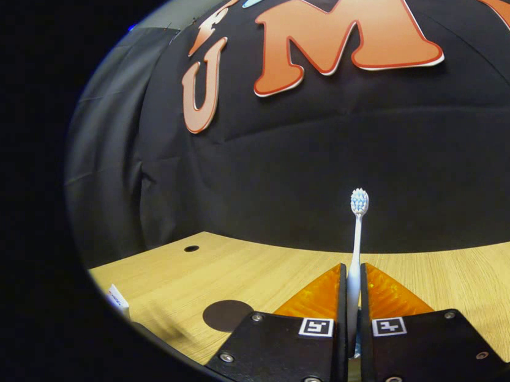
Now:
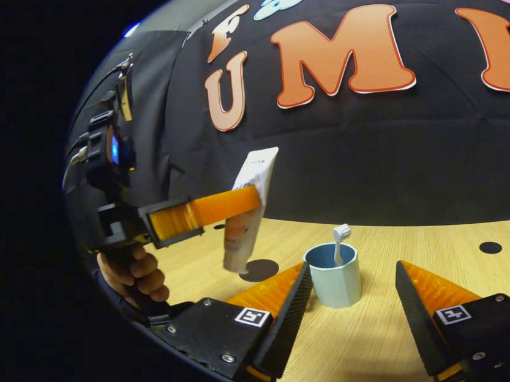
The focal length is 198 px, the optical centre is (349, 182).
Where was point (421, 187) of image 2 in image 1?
[452, 200]
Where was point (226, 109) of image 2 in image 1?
[198, 106]
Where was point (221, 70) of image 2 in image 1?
[199, 62]
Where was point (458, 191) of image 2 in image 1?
[497, 202]
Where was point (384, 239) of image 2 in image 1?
[402, 271]
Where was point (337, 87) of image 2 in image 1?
[334, 64]
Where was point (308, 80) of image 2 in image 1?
[296, 59]
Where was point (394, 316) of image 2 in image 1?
out of view
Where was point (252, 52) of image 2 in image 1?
[233, 37]
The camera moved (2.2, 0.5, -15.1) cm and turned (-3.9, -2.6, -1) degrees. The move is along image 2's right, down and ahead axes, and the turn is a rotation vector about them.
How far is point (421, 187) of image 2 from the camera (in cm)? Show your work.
Same point in image 1: (452, 200)
Lens distortion: too large to triangulate
Depth: about 46.5 cm
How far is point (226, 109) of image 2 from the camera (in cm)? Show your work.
Same point in image 1: (198, 106)
Lens distortion: too large to triangulate
Depth: about 57.2 cm
